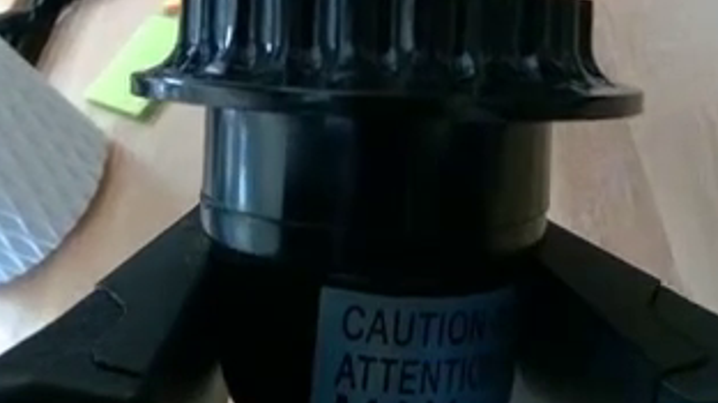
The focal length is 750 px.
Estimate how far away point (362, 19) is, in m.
0.072
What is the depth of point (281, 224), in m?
0.077
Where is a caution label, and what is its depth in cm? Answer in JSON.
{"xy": [413, 365], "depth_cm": 7.6}
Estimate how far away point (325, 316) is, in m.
0.077
